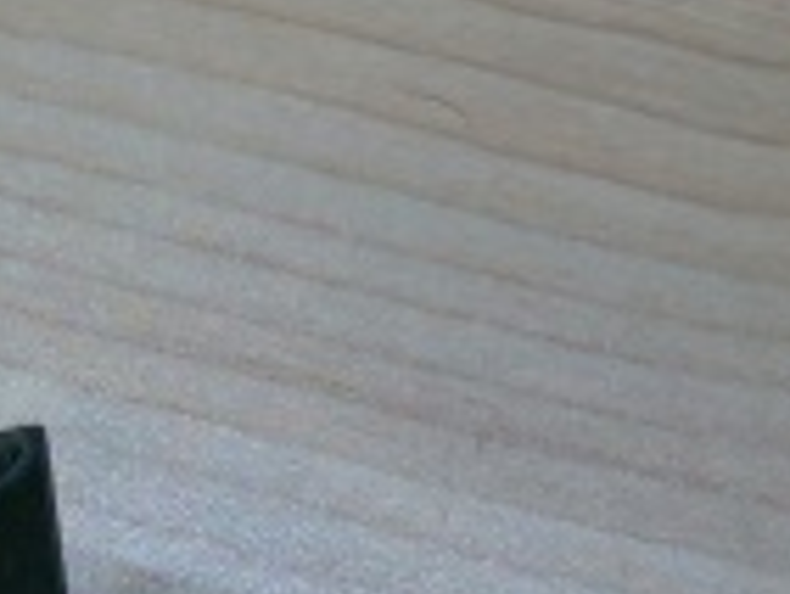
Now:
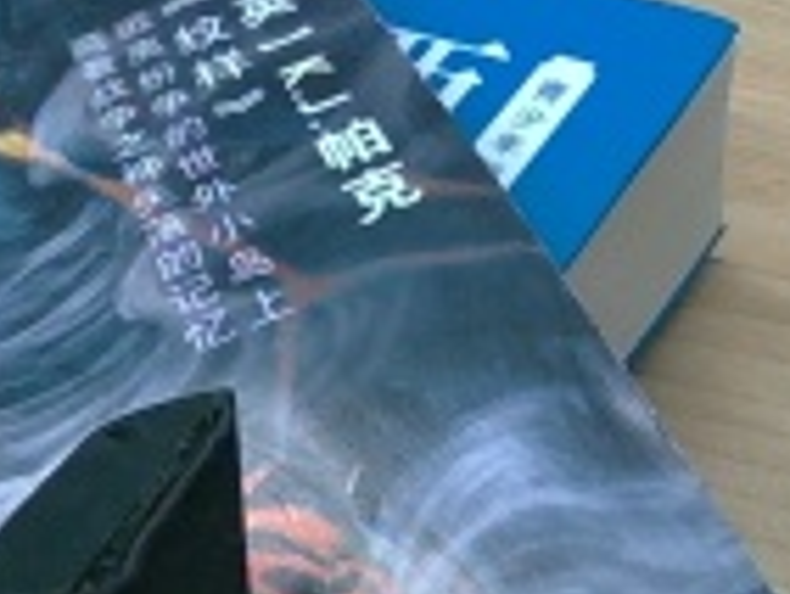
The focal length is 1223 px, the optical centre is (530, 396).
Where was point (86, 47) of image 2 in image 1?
out of view
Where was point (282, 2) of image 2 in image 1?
out of view
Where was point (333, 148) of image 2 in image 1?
out of view
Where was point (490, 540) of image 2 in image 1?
out of view
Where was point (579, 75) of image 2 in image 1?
out of view
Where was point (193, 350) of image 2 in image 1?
out of view
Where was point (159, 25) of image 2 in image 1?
out of view
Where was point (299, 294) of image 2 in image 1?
out of view
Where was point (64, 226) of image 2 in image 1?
out of view
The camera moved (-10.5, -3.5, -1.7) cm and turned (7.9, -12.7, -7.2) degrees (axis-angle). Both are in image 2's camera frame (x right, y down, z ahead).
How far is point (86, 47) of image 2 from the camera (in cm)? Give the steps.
Match in image 1: out of view, so can't triangulate
Depth by eye ≈ 15.2 cm
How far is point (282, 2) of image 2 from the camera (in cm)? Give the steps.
Match in image 1: out of view, so can't triangulate
Depth by eye ≈ 15.2 cm
